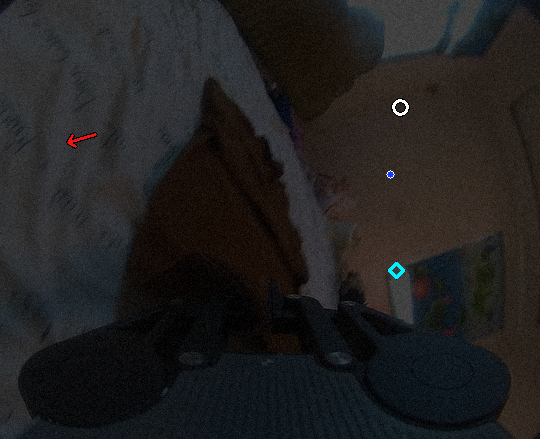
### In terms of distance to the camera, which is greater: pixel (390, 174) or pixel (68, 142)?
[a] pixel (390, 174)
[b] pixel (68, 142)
[a]

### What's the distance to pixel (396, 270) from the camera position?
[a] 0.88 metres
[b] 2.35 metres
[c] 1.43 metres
[b]

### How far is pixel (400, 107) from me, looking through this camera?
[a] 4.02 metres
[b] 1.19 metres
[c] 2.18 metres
[c]

